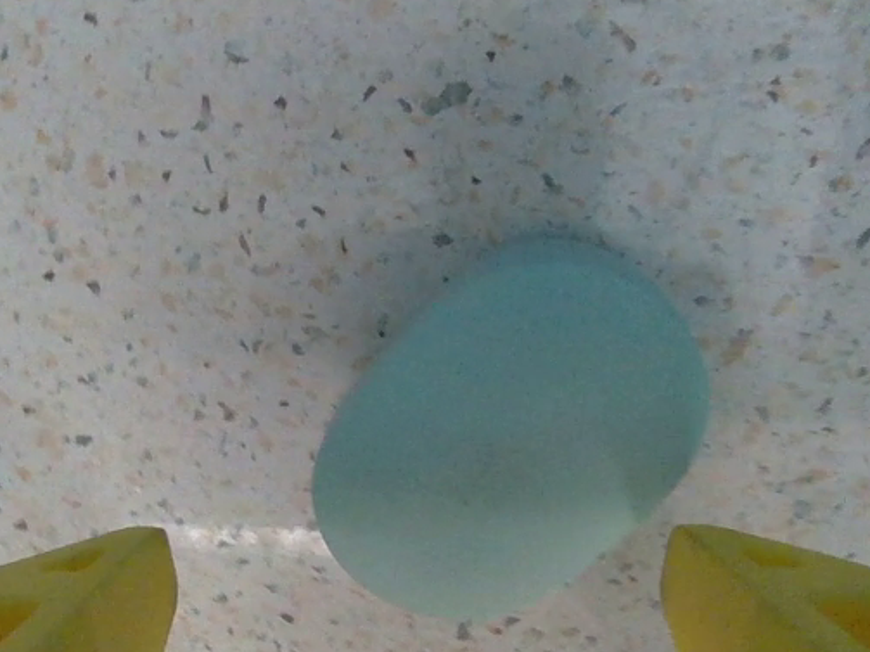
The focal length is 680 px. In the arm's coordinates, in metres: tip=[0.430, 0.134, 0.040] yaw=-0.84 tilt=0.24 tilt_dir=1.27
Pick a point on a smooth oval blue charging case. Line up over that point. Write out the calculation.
Smooth oval blue charging case: pixel (518, 426)
Spot straight below the gripper: (421, 538)
Error right in the picture ≈ 0.013 m
Error up in the picture ≈ 0.019 m
Picture right, in the arm's axes = (cos(yaw), sin(yaw)) = (cos(-0.84), sin(-0.84)) = (0.667, -0.745)
Picture up, in the arm's axes = (-sin(yaw), cos(yaw)) = (0.745, 0.667)
Move = error right × picture right + error up × picture up = 0.013 × (0.667, -0.745) + 0.019 × (0.745, 0.667) = (0.023, 0.003) m
New position = tip + move = (0.430, 0.134) + (0.023, 0.003) = (0.453, 0.137) m
Length of the move = √(0.023² + 0.003²) = 0.023 m
Lined up already (within 0.02 m)? 0.023 ≥ 0.02, so no
